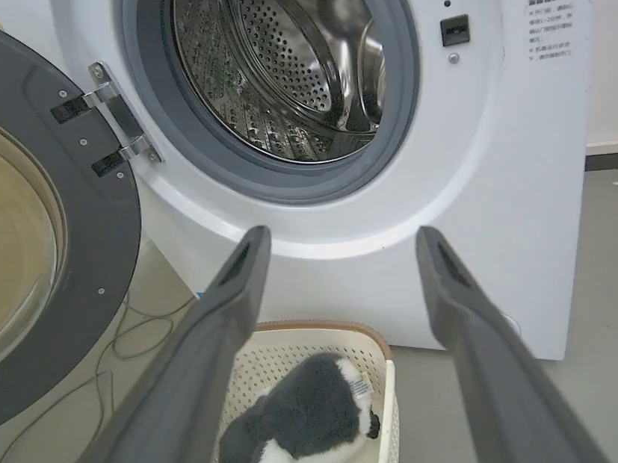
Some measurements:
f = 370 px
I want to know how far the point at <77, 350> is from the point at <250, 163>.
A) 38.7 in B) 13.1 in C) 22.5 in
B
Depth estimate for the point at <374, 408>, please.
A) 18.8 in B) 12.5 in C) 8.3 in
A
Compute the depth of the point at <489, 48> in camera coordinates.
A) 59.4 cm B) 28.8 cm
B
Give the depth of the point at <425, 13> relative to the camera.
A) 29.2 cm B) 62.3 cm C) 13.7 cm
A
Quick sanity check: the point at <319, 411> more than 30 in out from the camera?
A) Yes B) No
B
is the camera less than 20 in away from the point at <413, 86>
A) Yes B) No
A
